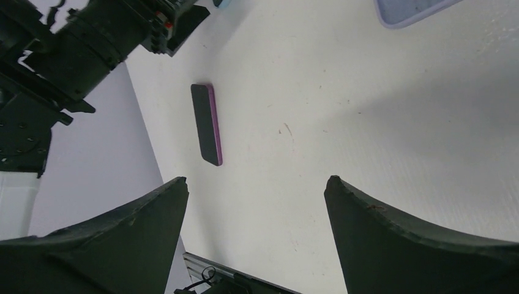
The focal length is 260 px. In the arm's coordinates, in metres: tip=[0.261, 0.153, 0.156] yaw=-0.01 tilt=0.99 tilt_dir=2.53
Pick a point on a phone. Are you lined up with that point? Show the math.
Phone: at (202, 92)
Spot straight below the gripper: (384, 131)
Offset right in the image ≈ -0.315 m
Offset up in the image ≈ -0.005 m, after correcting for the viewing angle (in raw pixels, the point is above the landing spot)
Image right, in the arm's axes = (cos(yaw), sin(yaw)) = (cos(-0.01), sin(-0.01)) = (1.000, -0.010)
Image up, in the arm's axes = (-sin(yaw), cos(yaw)) = (0.010, 1.000)
Move = offset right × image right + offset up × image up = -0.315 × (1.000, -0.010) + (-0.005) × (0.010, 1.000) = (-0.315, -0.002) m
New position = tip + move = (0.261, 0.153) + (-0.315, -0.002) = (-0.054, 0.151) m
Length of the move = √((-0.315)² + (-0.002)²) = 0.315 m
Lined up (within 0.02 m)? 0.315 ≥ 0.02, so no
